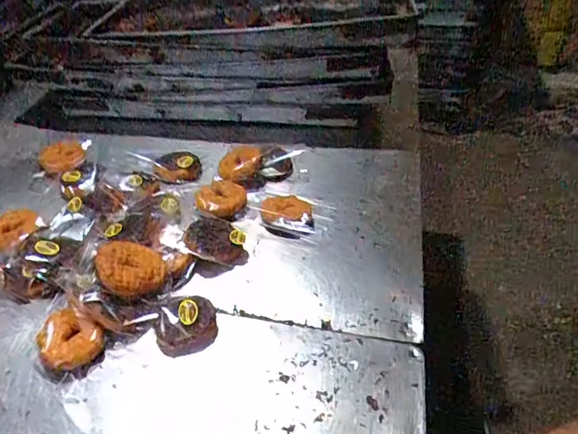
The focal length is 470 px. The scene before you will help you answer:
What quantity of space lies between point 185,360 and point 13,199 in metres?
0.53

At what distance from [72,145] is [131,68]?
22.6cm

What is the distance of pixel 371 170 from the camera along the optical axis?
1.03 m

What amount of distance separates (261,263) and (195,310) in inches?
6.31

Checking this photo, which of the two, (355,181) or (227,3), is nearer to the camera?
(227,3)

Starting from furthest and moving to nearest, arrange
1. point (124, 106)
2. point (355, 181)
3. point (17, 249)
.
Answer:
point (124, 106), point (355, 181), point (17, 249)

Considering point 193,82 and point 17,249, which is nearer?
point 17,249

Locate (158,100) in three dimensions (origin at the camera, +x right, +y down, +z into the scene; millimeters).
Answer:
(-326, -292, 1177)

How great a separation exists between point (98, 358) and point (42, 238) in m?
0.25

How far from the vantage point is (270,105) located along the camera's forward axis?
1.10 m

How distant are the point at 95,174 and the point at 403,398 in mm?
727

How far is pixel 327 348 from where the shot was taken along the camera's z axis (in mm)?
723

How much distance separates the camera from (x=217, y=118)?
120.3 centimetres

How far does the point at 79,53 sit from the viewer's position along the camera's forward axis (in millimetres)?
1120

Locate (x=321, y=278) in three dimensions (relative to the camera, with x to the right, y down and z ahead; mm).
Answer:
(56, 107, 824)

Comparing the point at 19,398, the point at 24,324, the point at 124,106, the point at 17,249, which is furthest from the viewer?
the point at 124,106

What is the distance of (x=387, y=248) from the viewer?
2.868ft

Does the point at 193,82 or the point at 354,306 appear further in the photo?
the point at 193,82

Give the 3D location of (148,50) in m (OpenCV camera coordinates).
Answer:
(-0.309, -0.367, 1.041)

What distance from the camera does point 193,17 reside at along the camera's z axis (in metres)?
0.94

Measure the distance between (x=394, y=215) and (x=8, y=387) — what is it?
0.67 meters

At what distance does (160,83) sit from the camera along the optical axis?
3.686ft

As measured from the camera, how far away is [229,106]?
1.15m
